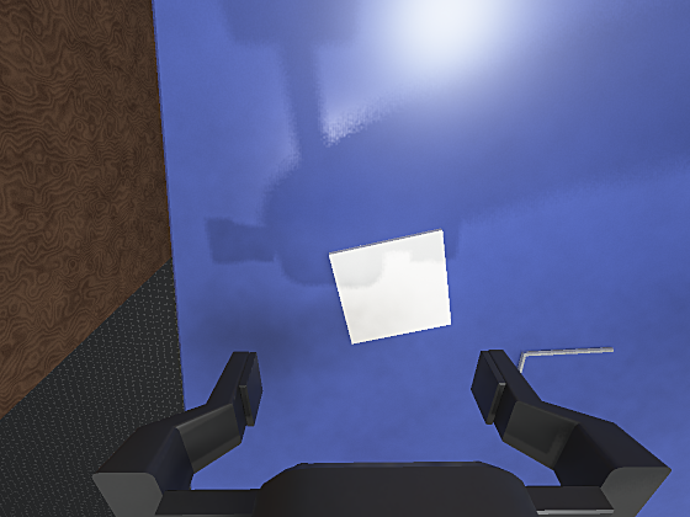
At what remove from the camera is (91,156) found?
0.479m

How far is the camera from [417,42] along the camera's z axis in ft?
0.523

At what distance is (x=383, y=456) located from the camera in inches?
10.83

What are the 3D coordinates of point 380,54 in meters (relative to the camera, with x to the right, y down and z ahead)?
(0.016, -0.094, 0.161)

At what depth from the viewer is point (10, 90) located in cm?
34.9

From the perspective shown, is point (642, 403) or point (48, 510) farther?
point (48, 510)

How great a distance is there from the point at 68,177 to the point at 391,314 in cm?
46.9

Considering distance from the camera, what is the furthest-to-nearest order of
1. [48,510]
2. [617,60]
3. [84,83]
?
[48,510], [84,83], [617,60]

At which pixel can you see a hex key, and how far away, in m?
[560, 352], 0.234 m

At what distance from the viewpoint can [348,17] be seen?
155 mm

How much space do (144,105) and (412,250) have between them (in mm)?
627

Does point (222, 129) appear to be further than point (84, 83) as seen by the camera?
No

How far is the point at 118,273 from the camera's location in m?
0.573

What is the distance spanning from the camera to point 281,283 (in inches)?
8.12

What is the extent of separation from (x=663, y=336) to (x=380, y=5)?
0.279 meters

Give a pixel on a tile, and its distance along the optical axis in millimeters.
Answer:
(393, 286), 206 millimeters

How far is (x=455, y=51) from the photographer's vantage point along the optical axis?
16.2cm

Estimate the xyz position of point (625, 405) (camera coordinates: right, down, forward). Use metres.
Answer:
(0.221, 0.117, 0.262)

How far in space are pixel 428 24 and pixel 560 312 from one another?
188mm
